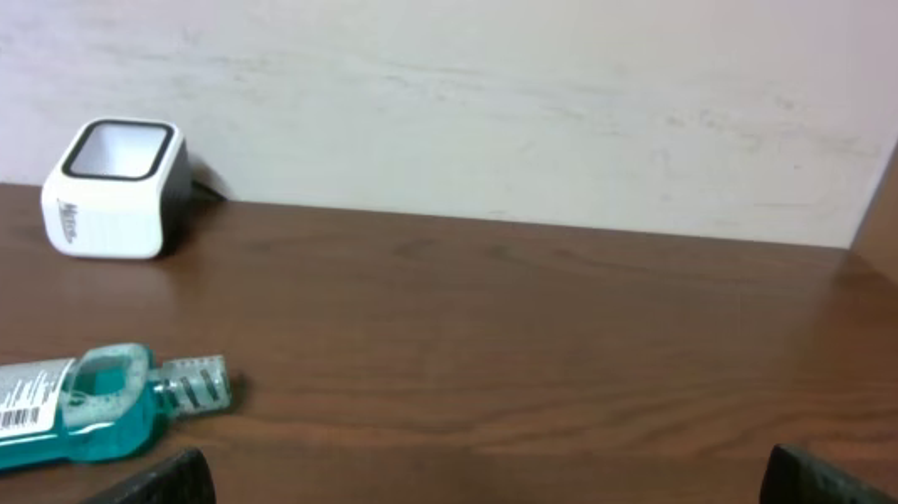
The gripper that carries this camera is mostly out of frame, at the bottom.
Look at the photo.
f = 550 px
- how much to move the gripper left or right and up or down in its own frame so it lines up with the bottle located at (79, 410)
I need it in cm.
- It's 19.5 cm left and 8.6 cm down in the gripper's frame.
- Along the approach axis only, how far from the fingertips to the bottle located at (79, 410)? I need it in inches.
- Something like 5.6 in.
